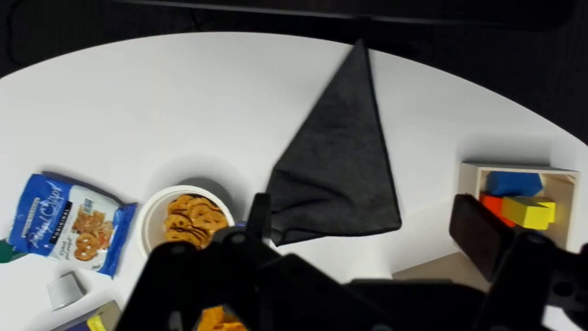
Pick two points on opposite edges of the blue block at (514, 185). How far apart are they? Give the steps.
Actual size ~ 3.4 cm
Endpoints: (514, 172), (514, 195)
Size in the image = 195 - 172 = 23 px
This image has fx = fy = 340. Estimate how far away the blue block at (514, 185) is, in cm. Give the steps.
Depth = focal length * actual size / size in the image = 340 * 3.4 / 23 = 50.3 cm
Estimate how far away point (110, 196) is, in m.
0.58
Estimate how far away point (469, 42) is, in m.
1.22
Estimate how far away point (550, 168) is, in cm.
48.0
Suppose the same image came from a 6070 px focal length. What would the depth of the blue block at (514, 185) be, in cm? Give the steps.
Depth = focal length * actual size / size in the image = 6070 * 3.4 / 23 = 897.3 cm
